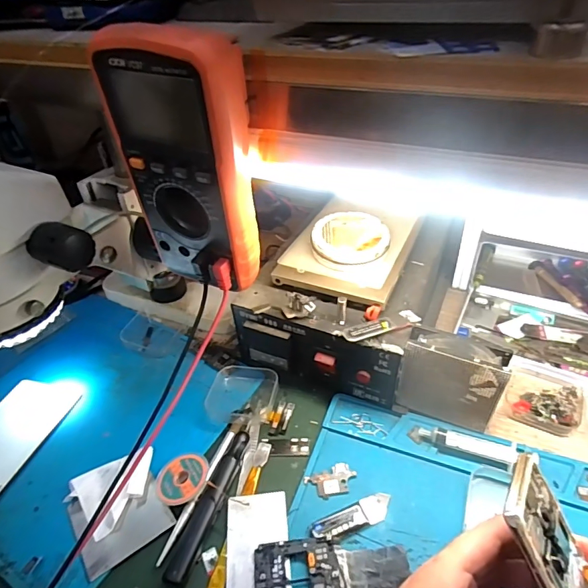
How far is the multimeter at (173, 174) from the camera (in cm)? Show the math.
Edge pixels: (161, 25), (194, 280)
Physical size across the line of sight ≈ 17.7 cm
Size in the image = √((194 − 161)² + (280 − 25)²) = 257 px
Focal length ≈ 430 px
Depth = focal length × physical size / size in the image = 430 × 17.7 / 257 = 29.6 cm
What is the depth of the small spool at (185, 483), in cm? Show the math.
Edge pixels: (156, 479), (206, 479)
Physical size across the line of sight ≈ 4.2 cm
Size in the image = 206 − 156 = 50 px
Depth = focal length × physical size / size in the image = 430 × 4.2 / 50 = 36.1 cm
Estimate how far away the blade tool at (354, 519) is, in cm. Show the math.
Edge pixels: (309, 532), (389, 503)
Physical size across the line of sight ≈ 6.6 cm
Size in the image = √((389 − 309)² + (532 − 503)²) = 85 px
Depth = focal length × physical size / size in the image = 430 × 6.6 / 85 = 33.4 cm
